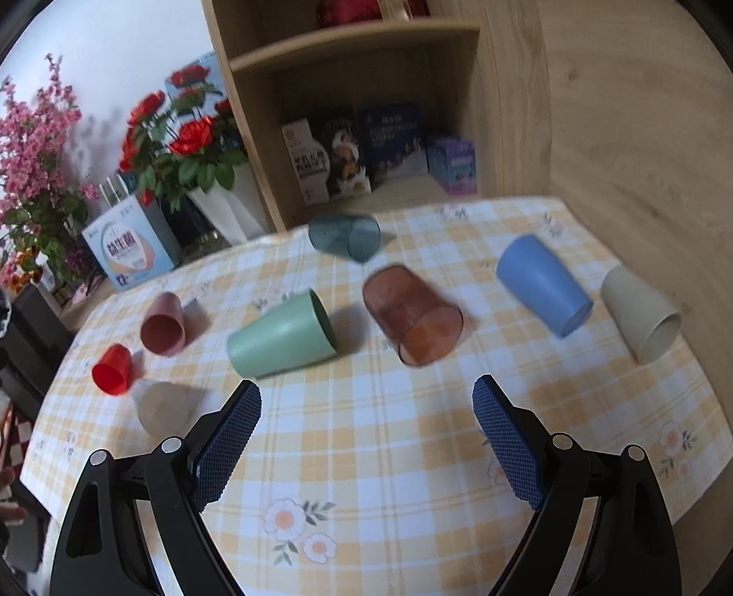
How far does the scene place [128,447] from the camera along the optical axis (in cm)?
24.9

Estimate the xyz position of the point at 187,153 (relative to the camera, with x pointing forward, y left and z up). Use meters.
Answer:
(0.358, 0.280, 0.230)

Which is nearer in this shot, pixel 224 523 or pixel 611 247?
pixel 224 523

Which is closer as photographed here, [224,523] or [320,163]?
[224,523]

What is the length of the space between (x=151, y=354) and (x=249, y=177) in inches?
14.15

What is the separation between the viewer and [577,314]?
0.238 metres

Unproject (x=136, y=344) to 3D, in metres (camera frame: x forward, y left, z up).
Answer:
(0.408, 0.416, -0.080)

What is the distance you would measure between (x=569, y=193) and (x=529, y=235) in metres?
0.269

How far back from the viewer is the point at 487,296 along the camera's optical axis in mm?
334

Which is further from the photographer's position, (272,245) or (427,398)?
(272,245)

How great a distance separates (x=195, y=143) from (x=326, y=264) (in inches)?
11.48

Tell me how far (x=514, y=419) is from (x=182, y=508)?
96 mm

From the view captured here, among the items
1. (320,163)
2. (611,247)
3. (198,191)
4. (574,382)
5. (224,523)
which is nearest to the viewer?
(224,523)

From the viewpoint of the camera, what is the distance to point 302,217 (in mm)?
667

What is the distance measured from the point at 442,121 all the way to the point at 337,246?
54.2 centimetres

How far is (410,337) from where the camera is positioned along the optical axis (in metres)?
0.272

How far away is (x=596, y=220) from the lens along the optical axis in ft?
1.224

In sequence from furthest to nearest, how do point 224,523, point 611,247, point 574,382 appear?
point 611,247 → point 574,382 → point 224,523

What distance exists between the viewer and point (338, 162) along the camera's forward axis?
657 millimetres

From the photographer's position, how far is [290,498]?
0.199 meters

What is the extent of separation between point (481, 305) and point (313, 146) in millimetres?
540

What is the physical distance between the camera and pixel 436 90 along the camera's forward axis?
63.7cm

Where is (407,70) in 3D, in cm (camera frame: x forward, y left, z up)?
(61.4, -11.2, 61.5)
